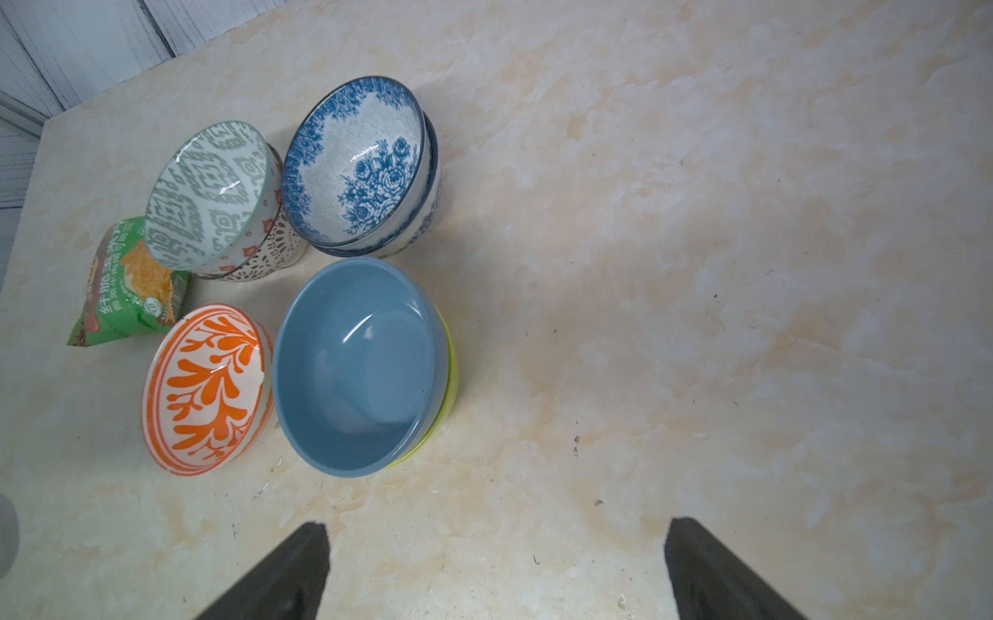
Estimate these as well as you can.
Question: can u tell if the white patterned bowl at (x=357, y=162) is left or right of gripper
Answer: left

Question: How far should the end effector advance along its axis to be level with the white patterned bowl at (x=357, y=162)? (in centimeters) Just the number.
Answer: 24.7

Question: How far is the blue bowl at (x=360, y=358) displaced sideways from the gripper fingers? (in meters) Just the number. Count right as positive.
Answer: -0.094

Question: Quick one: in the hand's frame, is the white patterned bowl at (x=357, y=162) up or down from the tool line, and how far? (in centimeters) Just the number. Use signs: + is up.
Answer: 6.9

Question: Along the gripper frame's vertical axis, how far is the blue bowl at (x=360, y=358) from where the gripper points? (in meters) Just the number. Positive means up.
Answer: -0.043

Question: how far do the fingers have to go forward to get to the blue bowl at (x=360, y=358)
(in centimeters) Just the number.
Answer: 14.4

